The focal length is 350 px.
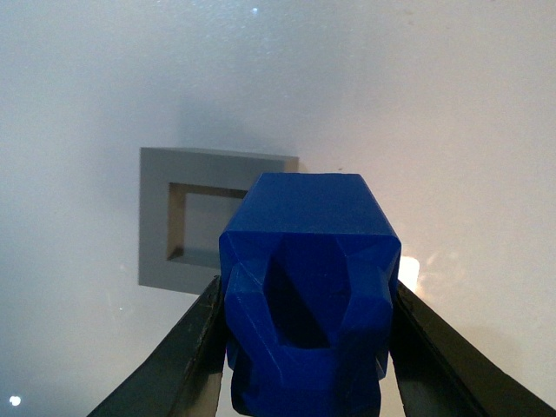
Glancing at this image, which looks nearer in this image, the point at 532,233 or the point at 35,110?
the point at 532,233

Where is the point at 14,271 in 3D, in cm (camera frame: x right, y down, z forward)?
(-25.4, 5.7, 32.9)

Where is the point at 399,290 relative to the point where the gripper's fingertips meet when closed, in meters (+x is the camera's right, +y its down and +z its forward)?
(0.024, -0.002, -0.010)

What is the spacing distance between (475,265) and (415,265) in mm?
45

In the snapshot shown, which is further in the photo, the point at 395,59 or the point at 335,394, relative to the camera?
the point at 395,59

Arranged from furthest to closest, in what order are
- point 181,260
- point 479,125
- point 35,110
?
point 35,110
point 479,125
point 181,260

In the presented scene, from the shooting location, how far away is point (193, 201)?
0.733ft

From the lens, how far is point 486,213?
0.26 meters

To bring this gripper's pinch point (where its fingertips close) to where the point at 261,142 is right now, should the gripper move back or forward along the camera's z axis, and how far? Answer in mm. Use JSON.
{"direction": "forward", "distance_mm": 176}

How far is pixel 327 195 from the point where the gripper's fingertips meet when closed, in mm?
32

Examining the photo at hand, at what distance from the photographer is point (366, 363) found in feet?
0.25

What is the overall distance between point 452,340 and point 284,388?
0.122ft

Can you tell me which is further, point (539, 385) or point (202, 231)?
point (539, 385)

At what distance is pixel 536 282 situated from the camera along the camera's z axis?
262 millimetres

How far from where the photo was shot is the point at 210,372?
0.08 m

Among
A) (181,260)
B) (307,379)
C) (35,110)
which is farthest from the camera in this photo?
(35,110)

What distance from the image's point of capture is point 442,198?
0.862 feet

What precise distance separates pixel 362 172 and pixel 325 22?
116 millimetres

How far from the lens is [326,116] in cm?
26.6

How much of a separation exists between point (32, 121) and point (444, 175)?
1.151ft

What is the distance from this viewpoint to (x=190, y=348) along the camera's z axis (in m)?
0.07

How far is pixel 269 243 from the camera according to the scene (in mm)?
85

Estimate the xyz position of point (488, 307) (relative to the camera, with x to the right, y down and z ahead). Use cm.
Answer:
(16.6, 7.5, 27.0)

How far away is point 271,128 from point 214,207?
8.9 cm

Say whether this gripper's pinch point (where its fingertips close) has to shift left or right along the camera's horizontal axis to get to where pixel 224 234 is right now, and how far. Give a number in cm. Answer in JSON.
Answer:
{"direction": "left", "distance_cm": 2.1}

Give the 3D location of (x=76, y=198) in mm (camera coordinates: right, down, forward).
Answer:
(-182, -13, 309)

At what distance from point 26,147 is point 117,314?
0.17 meters
